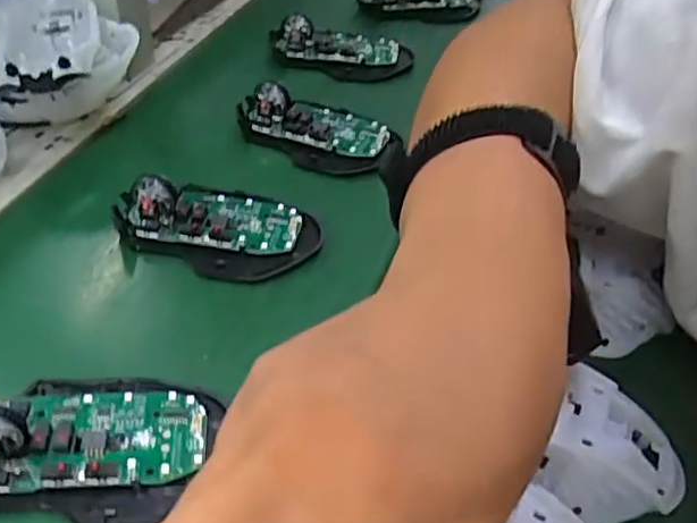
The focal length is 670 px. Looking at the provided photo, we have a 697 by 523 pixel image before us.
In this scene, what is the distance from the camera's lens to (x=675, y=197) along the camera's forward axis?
28.9cm

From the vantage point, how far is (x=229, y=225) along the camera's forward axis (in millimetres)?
381

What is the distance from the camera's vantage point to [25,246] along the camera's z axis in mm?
386

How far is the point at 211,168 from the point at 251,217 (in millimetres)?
103

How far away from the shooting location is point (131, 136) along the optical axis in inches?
18.25

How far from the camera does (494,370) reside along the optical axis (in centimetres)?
16.3

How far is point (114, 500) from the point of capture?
0.251 metres

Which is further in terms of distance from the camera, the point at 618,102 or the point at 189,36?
the point at 189,36

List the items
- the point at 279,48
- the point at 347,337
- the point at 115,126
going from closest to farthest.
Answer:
the point at 347,337 < the point at 115,126 < the point at 279,48

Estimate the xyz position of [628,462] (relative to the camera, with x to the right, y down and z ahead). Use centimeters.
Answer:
(10.6, 7.7, 26.0)

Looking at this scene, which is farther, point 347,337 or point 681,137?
point 681,137

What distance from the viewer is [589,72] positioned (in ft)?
0.963

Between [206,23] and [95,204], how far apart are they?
263mm

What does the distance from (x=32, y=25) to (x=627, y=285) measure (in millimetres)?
407

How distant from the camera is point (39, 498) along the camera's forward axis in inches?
9.66

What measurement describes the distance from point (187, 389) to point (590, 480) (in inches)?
6.63

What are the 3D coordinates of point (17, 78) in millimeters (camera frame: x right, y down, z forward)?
(-192, -105, 384)

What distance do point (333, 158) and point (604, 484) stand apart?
0.876 ft

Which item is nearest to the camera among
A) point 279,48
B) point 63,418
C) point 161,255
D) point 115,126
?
point 63,418

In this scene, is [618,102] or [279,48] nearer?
[618,102]

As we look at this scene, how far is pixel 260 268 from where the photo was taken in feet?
1.175

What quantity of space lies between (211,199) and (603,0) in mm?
221

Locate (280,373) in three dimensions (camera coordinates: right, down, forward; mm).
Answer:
(-17, 28, 163)
